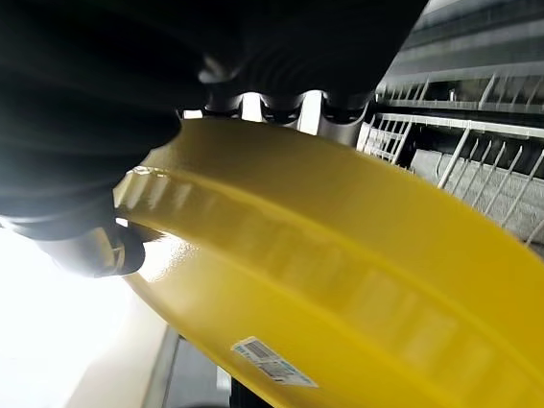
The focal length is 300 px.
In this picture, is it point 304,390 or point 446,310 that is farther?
point 304,390

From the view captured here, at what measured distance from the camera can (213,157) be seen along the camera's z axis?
0.280 ft

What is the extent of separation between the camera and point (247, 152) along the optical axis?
0.084 m

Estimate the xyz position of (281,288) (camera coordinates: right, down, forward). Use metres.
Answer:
(0.002, 0.020, 0.071)

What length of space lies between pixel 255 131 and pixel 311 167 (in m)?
0.021

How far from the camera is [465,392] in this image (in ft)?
0.209

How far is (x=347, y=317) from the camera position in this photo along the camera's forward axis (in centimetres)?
6.7

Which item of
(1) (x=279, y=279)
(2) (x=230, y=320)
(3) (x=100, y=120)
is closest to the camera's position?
(3) (x=100, y=120)

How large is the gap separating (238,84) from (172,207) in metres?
0.038

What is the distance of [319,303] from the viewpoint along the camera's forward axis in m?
0.069

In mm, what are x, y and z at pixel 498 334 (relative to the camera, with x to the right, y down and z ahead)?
(47, 27, 66)

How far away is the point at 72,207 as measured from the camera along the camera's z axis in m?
0.066

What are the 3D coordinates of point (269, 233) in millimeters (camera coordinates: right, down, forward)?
(-1, 7, 73)

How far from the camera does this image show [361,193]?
0.245 feet

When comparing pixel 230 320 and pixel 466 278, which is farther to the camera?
pixel 230 320

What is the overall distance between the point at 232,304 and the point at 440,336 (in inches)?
4.81

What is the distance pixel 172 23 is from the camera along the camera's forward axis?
4.7 centimetres

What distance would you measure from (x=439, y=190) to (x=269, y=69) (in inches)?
2.05

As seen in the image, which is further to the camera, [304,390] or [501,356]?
[304,390]

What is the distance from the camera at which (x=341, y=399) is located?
0.171 m

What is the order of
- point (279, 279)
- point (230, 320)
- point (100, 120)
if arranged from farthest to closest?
1. point (230, 320)
2. point (279, 279)
3. point (100, 120)

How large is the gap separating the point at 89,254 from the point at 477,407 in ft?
0.334
